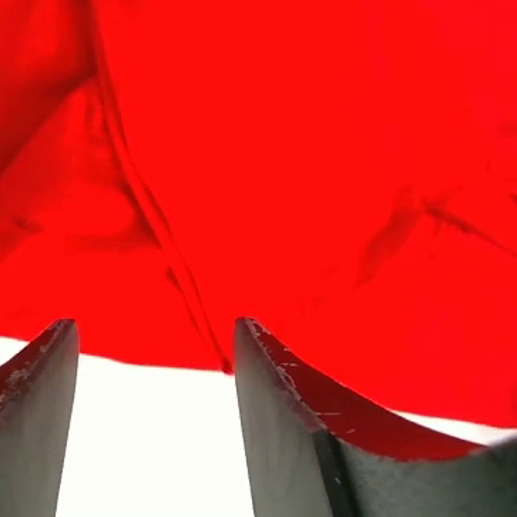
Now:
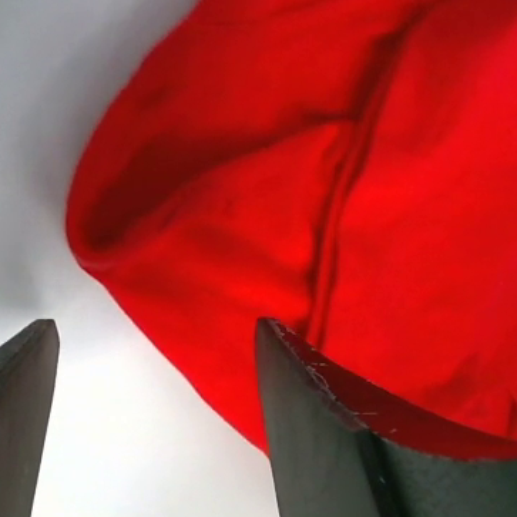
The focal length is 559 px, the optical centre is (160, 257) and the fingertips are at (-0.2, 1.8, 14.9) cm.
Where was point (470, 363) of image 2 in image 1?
[403, 199]
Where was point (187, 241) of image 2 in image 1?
out of view
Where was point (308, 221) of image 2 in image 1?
[109, 184]
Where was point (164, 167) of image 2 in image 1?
out of view
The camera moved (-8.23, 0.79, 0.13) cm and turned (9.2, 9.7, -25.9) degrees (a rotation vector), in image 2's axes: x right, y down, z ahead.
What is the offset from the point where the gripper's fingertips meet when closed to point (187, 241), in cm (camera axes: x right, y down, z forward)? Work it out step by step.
Match in image 1: out of view, so can't triangulate
Depth by eye ≈ 16.0 cm
Right of the camera = (x - centre x) · depth / focal length = (187 - 160) · 16.0 / 559 = 0.8 cm
Down from the camera = (y - centre y) · depth / focal length = (241 - 257) · 16.0 / 559 = -0.5 cm
From the fingertips = (right, down, depth) - fingertips = (0.8, -0.5, 16.0) - (-0.2, 1.8, 14.9) = (1.0, -2.3, 1.1) cm
Would the fingertips close on that exact spot? no
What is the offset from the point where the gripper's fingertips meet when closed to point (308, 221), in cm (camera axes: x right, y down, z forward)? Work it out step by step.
Match in image 1: (109, 184)
Lens distortion: small
Corrected for the turn = (109, 184) rotated by (-9.2, -9.7, 25.9) degrees = (33, 234)
Parallax in x = 33 - 308 = -275 px
Pixels from centre = 33 - 160 = -127 px
Depth = (focal length · move right - pixels from centre · move ahead) / parallax = (559 · (-8.23) - (-127) · 0.13) / (-275) = (-4600.57 - (-16.51)) / (-275) = -4584.06 / (-275) = 16.7 cm
Right of the camera = (x - centre x) · depth / focal length = (308 - 160) · 16.7 / 559 = 4.4 cm
Down from the camera = (y - centre y) · depth / focal length = (221 - 257) · 16.7 / 559 = -1.1 cm
From the fingertips = (right, down, depth) - fingertips = (4.4, -1.1, 16.7) - (-0.2, 1.8, 14.9) = (4.6, -2.9, 1.8) cm
Would the fingertips close on that exact spot? no
